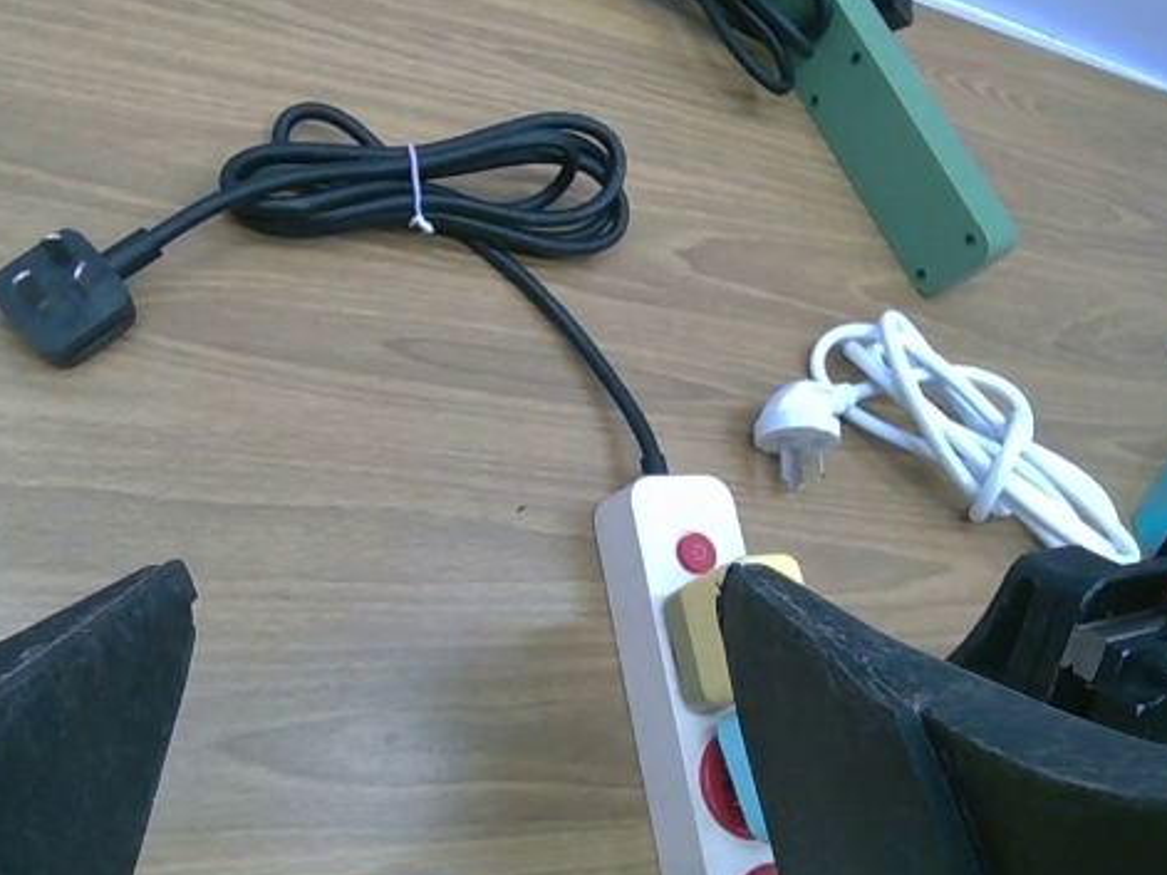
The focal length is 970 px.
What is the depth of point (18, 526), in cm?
29.5
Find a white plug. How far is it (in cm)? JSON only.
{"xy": [799, 425], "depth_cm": 39.3}
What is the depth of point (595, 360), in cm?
39.4
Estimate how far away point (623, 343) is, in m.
0.414
